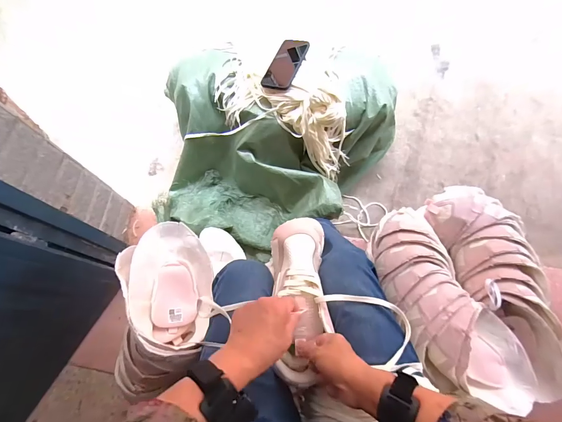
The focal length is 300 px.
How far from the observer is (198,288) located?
57.2 cm

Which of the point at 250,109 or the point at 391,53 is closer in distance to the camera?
the point at 250,109

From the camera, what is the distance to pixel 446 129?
1.160 meters

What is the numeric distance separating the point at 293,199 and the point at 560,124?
1.087m

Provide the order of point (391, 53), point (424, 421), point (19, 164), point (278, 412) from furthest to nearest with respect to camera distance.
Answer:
point (391, 53) > point (19, 164) > point (278, 412) > point (424, 421)

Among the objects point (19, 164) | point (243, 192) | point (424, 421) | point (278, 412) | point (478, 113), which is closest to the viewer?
point (424, 421)

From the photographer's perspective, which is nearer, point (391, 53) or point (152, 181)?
point (152, 181)

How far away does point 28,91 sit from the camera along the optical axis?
5.257 feet

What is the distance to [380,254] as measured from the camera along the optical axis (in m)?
0.726

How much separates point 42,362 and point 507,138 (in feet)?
5.341

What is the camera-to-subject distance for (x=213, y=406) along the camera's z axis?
28.1 centimetres

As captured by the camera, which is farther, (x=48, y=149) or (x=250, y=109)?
(x=250, y=109)

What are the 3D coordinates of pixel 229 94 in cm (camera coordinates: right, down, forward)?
(-14.7, -33.0, 84.5)

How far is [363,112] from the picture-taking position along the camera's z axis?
83.5 centimetres

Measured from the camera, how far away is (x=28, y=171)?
24.38 inches

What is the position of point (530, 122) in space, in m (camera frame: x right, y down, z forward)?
(0.946, -0.337, 1.147)

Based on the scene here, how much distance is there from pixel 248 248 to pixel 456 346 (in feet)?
1.863

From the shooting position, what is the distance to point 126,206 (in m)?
0.966

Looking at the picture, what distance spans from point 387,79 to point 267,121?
2.406 ft

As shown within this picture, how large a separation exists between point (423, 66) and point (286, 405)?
1377 mm

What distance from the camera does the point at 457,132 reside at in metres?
1.149

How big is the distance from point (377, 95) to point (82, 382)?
113.5 cm

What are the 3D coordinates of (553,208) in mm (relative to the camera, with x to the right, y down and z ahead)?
(916, -9, 1016)
